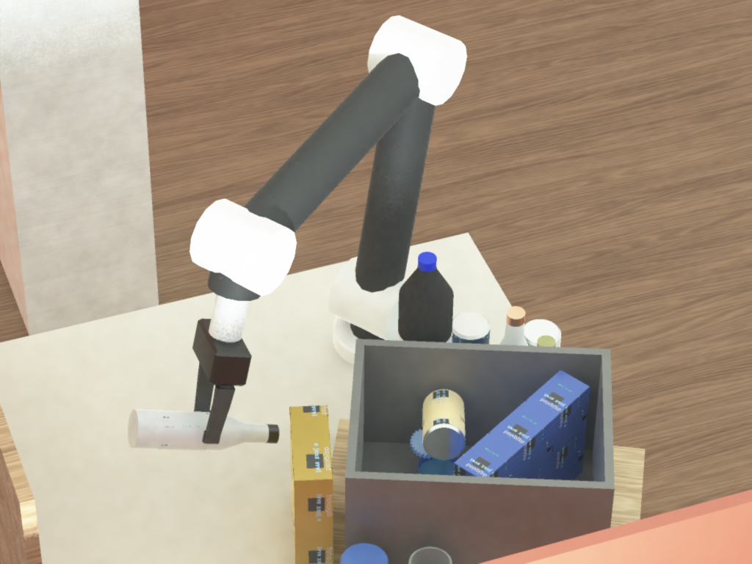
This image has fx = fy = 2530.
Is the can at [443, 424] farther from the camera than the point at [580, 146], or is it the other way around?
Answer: point at [580, 146]
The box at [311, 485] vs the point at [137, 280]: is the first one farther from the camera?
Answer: no
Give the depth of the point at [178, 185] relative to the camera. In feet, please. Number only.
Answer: 18.2
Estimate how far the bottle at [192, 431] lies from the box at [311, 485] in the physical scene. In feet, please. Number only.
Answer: 0.7
